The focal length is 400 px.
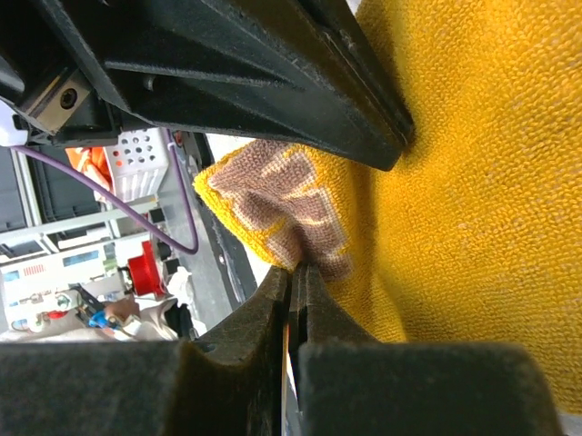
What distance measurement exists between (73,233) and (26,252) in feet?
0.849

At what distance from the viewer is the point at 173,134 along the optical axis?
51.2 cm

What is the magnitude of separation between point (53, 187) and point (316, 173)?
7.094ft

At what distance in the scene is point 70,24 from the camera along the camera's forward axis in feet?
0.280

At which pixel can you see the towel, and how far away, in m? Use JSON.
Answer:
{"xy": [544, 227], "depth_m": 0.080}

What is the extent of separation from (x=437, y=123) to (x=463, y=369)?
8.0cm

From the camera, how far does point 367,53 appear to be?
9.5 cm

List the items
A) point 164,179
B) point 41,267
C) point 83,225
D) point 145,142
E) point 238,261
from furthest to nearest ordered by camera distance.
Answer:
1. point 41,267
2. point 83,225
3. point 164,179
4. point 145,142
5. point 238,261

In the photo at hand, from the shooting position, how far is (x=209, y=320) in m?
0.643

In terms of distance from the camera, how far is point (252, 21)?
7.7 cm

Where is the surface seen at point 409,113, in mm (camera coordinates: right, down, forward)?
(33, -29, 107)

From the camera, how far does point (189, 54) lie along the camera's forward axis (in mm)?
98

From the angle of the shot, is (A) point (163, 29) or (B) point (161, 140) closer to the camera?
(A) point (163, 29)

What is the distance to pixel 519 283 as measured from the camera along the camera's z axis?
8.8 centimetres

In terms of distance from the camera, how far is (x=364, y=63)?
9.4 cm

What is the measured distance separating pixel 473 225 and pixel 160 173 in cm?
61.1

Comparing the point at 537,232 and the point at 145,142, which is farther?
the point at 145,142

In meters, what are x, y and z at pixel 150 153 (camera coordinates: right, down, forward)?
(-0.208, -0.095, 0.598)
